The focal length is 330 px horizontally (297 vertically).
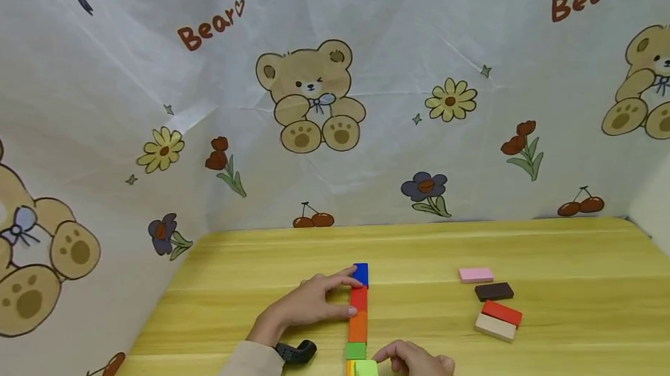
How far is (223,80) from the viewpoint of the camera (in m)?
0.636

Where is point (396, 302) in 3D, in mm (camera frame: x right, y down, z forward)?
(113, 234, 598)

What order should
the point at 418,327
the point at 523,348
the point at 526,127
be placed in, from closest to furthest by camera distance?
the point at 523,348
the point at 418,327
the point at 526,127

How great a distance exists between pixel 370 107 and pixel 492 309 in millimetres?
451

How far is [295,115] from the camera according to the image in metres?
0.626

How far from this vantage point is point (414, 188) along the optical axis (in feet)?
2.329

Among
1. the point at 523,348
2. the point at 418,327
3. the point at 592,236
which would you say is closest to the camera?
the point at 523,348

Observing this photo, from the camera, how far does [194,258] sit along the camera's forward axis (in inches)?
29.63

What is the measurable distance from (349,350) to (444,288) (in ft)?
0.705

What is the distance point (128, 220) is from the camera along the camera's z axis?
0.567 m

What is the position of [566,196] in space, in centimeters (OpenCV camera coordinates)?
(52.2, 2.1, 71.3)

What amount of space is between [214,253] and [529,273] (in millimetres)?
655

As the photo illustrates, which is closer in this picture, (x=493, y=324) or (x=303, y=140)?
(x=493, y=324)

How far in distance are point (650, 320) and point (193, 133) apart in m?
0.859

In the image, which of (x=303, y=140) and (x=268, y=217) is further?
(x=268, y=217)

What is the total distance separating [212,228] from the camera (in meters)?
0.816

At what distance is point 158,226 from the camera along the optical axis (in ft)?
2.143

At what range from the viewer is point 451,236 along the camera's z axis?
720mm

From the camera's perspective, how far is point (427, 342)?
1.679 ft

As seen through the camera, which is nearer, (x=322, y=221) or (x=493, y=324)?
(x=493, y=324)

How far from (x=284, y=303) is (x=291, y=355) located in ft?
0.287

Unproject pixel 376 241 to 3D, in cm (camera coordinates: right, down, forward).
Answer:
(9.3, 13.3, 73.3)

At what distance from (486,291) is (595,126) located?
41.1 centimetres
